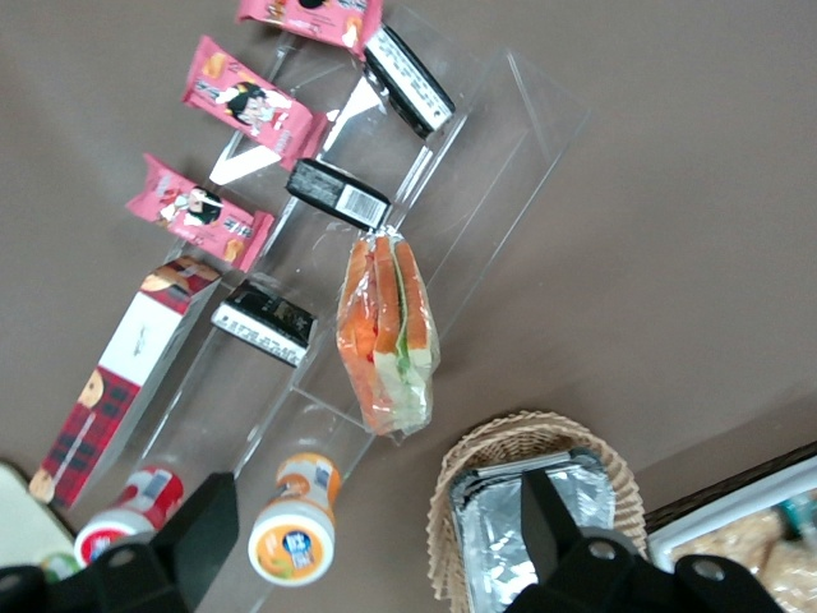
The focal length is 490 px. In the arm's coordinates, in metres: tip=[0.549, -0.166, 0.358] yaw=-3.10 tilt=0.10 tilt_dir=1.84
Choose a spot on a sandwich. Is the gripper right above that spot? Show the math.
Sandwich: pixel (387, 330)
Where the gripper would land: (391, 356)
Gap right in the picture ≈ -0.002 m
Gap up in the picture ≈ 0.013 m
Picture right, in the arm's axes = (cos(yaw), sin(yaw)) = (cos(-3.10), sin(-3.10)) = (-0.999, -0.042)
Picture up, in the arm's axes = (-sin(yaw), cos(yaw)) = (0.042, -0.999)
Move = gap right * picture right + gap up * picture up = -0.002 * (-0.999, -0.042) + 0.013 * (0.042, -0.999) = (0.003, -0.013) m
Target = tip + move = (0.549, -0.166) + (0.003, -0.013) = (0.552, -0.179) m
Distance to move = sqrt(0.003^2 + (-0.013)^2) = 0.013 m
Lined up (within 0.02 m)? 0.013 < 0.02, so yes
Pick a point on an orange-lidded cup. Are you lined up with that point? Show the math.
Orange-lidded cup: pixel (295, 538)
Where the gripper would land: (391, 356)
Gap right in the picture ≈ -0.068 m
Gap up in the picture ≈ -0.130 m
Picture right, in the arm's axes = (cos(yaw), sin(yaw)) = (cos(-3.10), sin(-3.10)) = (-0.999, -0.042)
Picture up, in the arm's axes = (-sin(yaw), cos(yaw)) = (0.042, -0.999)
Move = gap right * picture right + gap up * picture up = -0.068 * (-0.999, -0.042) + (-0.130) * (0.042, -0.999) = (0.062, 0.133) m
Target = tip + move = (0.549, -0.166) + (0.062, 0.133) = (0.611, -0.033) m
Distance to move = sqrt(0.062^2 + 0.133^2) = 0.147 m
Lined up (within 0.02 m)? 0.147 >= 0.02, so no
